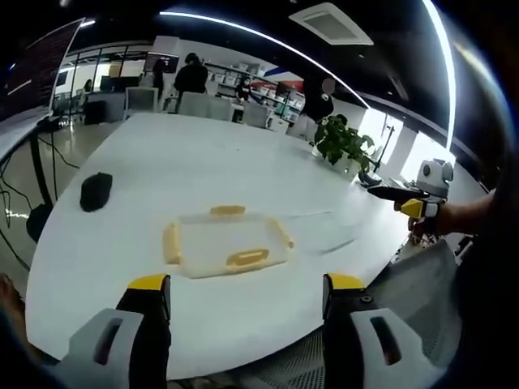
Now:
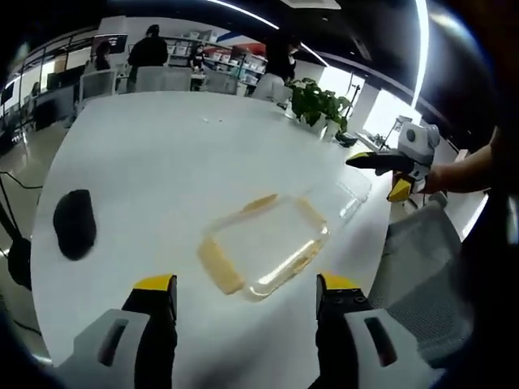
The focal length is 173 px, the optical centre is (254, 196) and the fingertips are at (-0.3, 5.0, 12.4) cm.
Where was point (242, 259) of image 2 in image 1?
[191, 246]
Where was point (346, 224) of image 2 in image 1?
[320, 255]
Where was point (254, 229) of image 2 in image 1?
[214, 231]
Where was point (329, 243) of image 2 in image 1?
[287, 264]
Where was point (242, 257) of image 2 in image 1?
[193, 245]
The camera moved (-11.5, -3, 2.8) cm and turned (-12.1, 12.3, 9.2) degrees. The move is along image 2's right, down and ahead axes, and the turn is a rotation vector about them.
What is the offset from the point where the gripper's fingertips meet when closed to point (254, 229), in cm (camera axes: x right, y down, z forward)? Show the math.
In image 1: (214, 231)
Lens distortion: small
Corrected for the turn = (214, 231) rotated by (12.1, -12.3, -9.2) degrees = (177, 204)
Disparity in x = 177 - 254 = -77 px
Pixels from centre = 177 - 254 = -77 px
Depth = (focal length * move right - pixels from centre * move ahead) / disparity = (173 * (-11.5) - (-77) * 2.8) / (-77) = (-1989.5 - (-215.6)) / (-77) = -1773.9 / (-77) = 23.0 cm
Right of the camera = (x - centre x) * depth / focal length = (254 - 254) * 23.0 / 173 = 0.0 cm
Down from the camera = (y - centre y) * depth / focal length = (229 - 196) * 23.0 / 173 = 4.4 cm
Offset = (right, down, depth) - fingertips = (0.0, 4.4, 23.0) - (-0.3, 5.0, 12.4) = (0.3, -0.6, 10.6) cm
Between the fingers? no
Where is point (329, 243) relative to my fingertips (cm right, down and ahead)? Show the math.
In image 1: (287, 264)
Lens distortion: too large to triangulate
Depth ~ 25.2 cm
Right of the camera ~ 12.2 cm
Down from the camera ~ 7.5 cm
Offset = (right, down, depth) - fingertips = (12.2, 7.5, 25.2) - (-0.3, 5.0, 12.4) = (12.5, 2.5, 12.8) cm
Between the fingers? no
